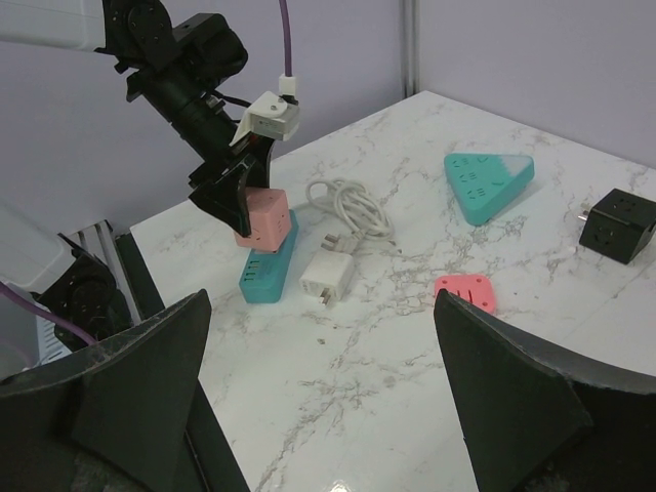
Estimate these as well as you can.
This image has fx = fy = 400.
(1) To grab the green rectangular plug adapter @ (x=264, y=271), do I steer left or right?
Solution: Left, as far as I can tell.
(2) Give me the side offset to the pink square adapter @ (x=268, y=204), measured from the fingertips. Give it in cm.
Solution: 6.8 cm to the left, approximately.
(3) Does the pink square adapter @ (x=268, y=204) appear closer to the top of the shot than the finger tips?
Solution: Yes.
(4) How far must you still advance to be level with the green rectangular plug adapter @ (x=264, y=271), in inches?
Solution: 9.3 in along the approach axis.
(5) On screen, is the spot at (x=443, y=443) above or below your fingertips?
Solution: In the image, the spot at (x=443, y=443) is below the fingertips.
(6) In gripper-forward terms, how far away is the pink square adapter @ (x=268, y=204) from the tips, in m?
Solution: 0.282 m ahead.
